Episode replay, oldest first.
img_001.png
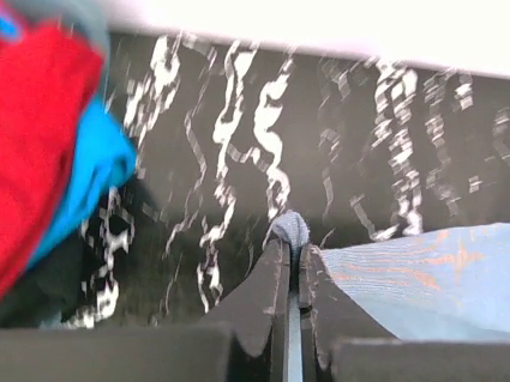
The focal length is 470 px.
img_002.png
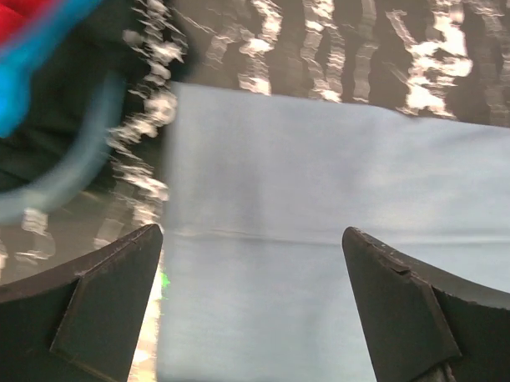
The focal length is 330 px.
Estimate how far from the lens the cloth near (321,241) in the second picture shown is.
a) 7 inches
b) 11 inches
b)

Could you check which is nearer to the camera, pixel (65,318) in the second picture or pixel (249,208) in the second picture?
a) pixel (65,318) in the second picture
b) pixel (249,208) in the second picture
a)

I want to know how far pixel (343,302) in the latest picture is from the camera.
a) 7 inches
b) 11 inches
b)

